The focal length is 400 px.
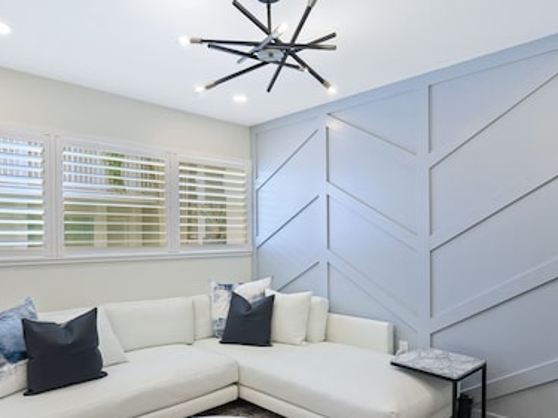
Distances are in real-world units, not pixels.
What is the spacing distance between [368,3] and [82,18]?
5.43 feet

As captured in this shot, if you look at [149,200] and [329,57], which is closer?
[329,57]

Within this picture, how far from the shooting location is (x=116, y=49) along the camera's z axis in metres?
2.86

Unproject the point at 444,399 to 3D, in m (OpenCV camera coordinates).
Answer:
(1.09, 1.27, 2.57)

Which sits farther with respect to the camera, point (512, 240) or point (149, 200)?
point (149, 200)

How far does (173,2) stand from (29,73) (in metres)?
1.65

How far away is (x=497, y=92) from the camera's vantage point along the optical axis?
2915mm

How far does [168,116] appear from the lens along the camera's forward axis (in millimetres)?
4073

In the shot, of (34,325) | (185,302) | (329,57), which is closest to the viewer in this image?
(34,325)

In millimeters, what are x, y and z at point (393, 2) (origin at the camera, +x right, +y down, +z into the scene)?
(631, -1126, 2339)

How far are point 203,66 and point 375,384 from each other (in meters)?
2.55

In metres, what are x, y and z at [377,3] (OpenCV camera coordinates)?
(0.54, -1.13, 2.35)

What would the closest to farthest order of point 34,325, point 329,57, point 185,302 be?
point 34,325
point 329,57
point 185,302

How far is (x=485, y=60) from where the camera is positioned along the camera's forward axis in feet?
9.75

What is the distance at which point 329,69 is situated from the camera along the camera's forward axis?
10.5 ft

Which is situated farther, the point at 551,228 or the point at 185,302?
the point at 185,302

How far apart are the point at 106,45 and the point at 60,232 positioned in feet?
4.96

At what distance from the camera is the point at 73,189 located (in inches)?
134

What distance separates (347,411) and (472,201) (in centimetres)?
174

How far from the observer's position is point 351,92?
12.1 feet

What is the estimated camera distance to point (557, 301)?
256 cm

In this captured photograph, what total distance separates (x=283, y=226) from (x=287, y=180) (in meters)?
0.50

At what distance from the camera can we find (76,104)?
3467 millimetres
